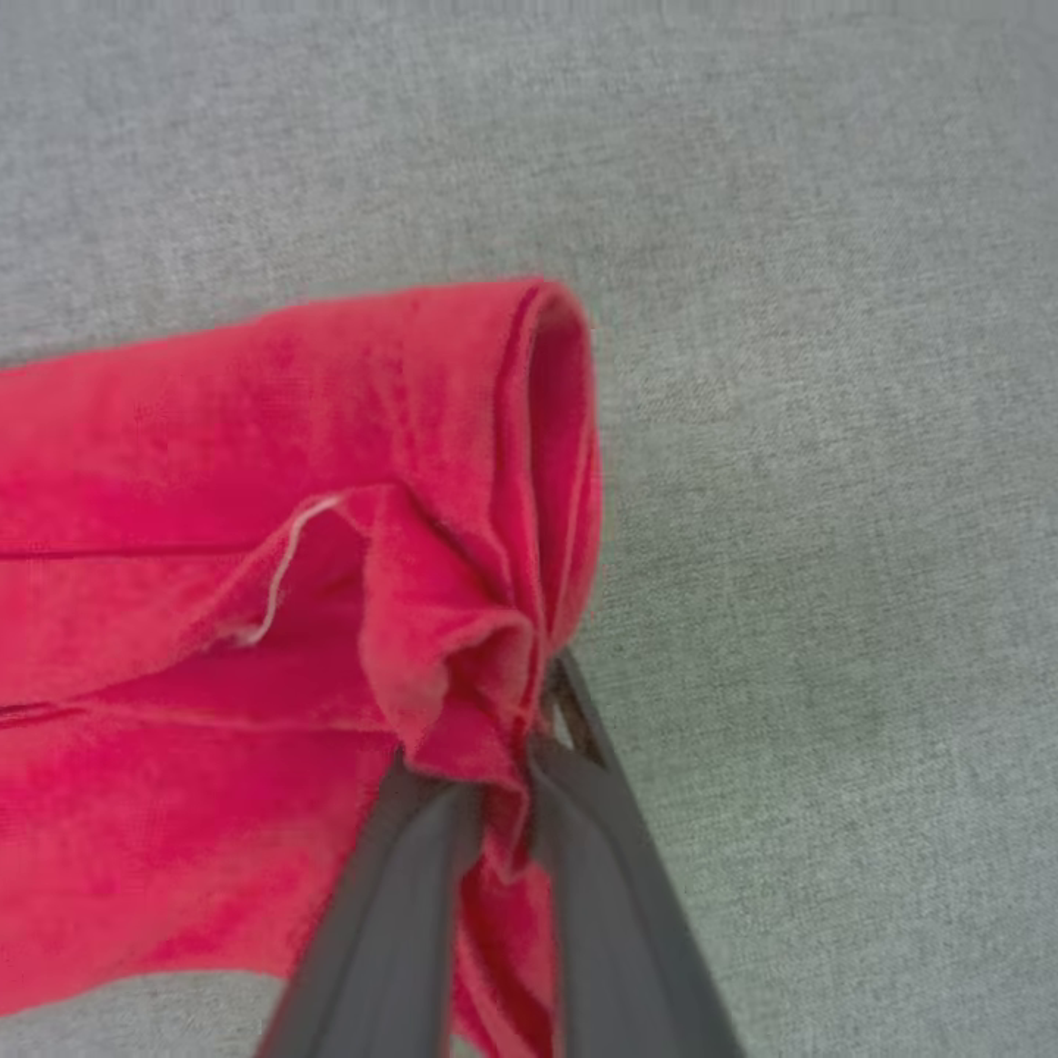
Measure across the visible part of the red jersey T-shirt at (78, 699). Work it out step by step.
Physical size ≈ 12.3 cm
Endpoints: (78, 356), (78, 992)
Size in the image = 992 - 356 = 636 px
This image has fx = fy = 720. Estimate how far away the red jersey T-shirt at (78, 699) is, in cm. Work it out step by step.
Depth = focal length * physical size / size in the image = 720 * 12.3 / 636 = 13.9 cm
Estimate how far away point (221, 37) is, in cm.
15.4
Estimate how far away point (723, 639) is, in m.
0.15
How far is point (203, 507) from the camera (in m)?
0.13
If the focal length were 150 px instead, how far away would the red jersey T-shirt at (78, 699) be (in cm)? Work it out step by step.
Depth = focal length * physical size / size in the image = 150 * 12.3 / 636 = 2.9 cm
